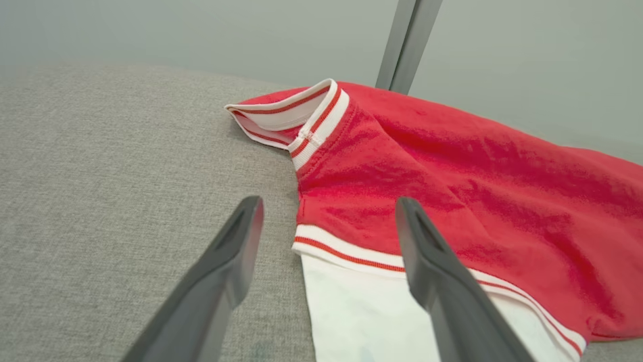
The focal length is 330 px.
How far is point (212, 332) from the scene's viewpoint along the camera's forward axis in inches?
2.68

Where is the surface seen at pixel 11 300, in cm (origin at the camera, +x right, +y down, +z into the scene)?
(-14.1, 5.4, 14.0)

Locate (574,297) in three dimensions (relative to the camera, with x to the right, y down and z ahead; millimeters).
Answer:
(146, 67, 183)

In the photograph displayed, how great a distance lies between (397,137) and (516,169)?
0.089 metres

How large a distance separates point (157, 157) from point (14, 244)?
0.311 ft

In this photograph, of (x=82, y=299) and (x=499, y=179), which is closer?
(x=82, y=299)

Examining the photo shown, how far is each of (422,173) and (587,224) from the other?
4.34 inches

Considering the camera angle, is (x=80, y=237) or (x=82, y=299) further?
(x=80, y=237)

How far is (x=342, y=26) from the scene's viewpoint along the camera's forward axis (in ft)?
2.004

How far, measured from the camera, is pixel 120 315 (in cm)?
14.4

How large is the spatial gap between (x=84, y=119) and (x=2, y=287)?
0.152 m

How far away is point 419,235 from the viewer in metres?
0.088

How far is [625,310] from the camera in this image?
0.177 metres

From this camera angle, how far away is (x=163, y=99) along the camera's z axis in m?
0.296

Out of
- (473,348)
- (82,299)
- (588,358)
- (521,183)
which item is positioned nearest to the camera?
(473,348)

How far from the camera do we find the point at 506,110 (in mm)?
738

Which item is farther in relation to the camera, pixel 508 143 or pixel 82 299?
pixel 508 143

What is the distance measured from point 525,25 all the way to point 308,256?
2.267ft

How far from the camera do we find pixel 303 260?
0.176 metres

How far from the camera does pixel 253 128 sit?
0.256 meters

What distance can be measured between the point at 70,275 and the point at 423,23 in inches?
25.81

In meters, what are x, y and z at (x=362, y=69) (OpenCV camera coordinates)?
(0.082, -0.224, 0.662)

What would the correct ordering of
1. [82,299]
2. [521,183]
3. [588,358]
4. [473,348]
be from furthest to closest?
[521,183]
[588,358]
[82,299]
[473,348]
